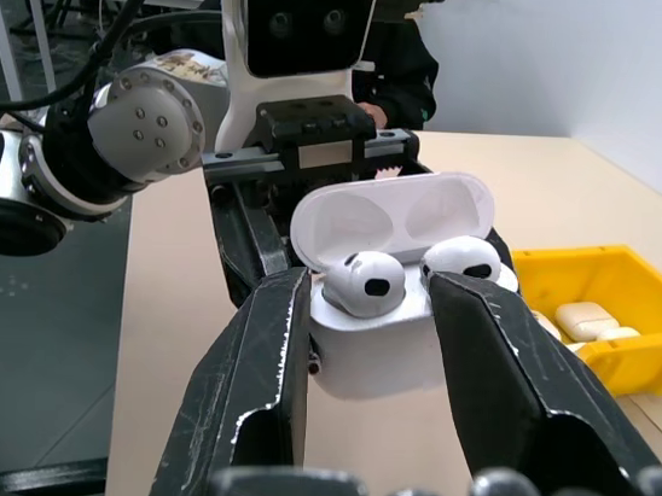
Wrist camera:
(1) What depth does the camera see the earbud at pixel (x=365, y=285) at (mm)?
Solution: Estimated at 107 millimeters.
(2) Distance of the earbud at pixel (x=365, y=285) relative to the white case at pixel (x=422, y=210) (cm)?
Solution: It comes to 3.2 centimeters.
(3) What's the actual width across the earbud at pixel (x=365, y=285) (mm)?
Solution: 19 millimeters, roughly.
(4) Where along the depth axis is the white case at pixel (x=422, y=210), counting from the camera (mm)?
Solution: The white case at pixel (x=422, y=210) sits about 128 millimeters away.
